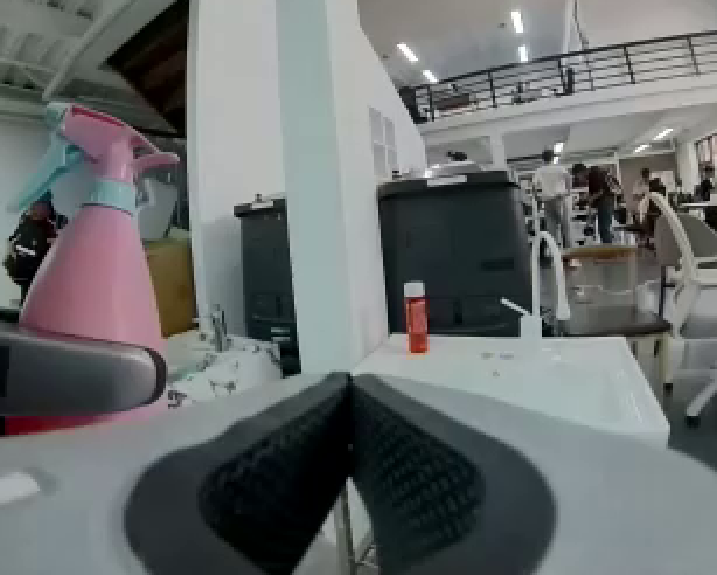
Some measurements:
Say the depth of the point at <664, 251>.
roughly 1.45 metres
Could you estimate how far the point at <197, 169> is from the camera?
roughly 1.57 metres
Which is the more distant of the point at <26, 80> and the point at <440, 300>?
the point at <26, 80>
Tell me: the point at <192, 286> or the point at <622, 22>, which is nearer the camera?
the point at <192, 286>
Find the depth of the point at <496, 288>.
roughly 1.18 metres
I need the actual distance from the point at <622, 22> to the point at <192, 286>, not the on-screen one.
roughly 7.13 metres
